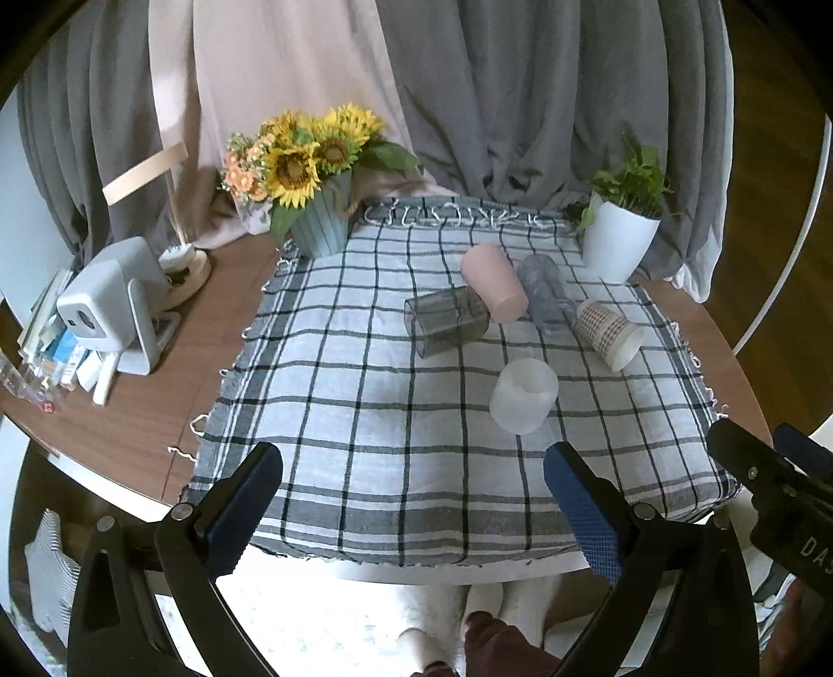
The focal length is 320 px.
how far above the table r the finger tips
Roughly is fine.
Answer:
18 cm
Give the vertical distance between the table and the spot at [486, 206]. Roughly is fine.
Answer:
4 cm
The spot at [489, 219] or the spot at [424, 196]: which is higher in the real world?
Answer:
the spot at [424, 196]
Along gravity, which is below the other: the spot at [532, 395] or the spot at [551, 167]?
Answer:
the spot at [532, 395]
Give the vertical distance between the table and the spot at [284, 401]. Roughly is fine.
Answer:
0 cm
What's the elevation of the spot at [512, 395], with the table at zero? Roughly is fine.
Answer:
5 cm
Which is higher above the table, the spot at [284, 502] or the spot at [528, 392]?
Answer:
the spot at [528, 392]
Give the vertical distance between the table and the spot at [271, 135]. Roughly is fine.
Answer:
25 cm
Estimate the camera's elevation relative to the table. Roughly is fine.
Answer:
31 cm
